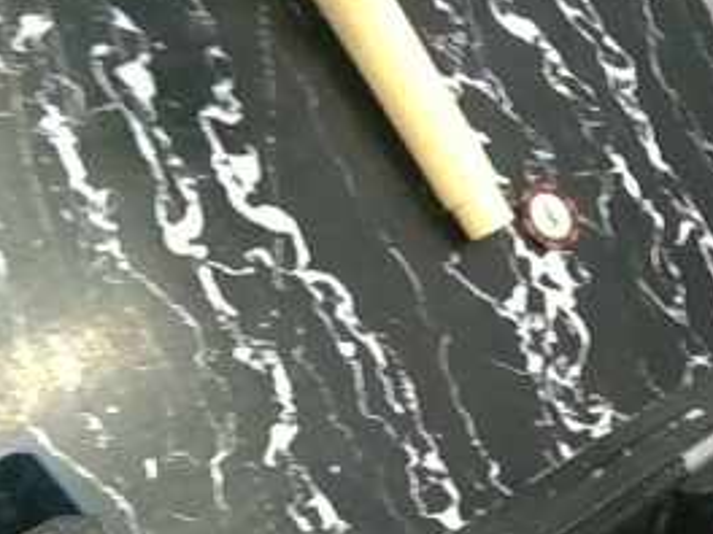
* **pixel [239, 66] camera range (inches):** 21.1
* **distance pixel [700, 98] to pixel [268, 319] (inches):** 14.4
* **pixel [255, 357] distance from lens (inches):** 19.0
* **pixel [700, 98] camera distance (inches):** 27.8
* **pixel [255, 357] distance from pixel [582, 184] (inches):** 9.5
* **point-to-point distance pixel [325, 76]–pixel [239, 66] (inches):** 1.9
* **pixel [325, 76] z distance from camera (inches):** 22.0
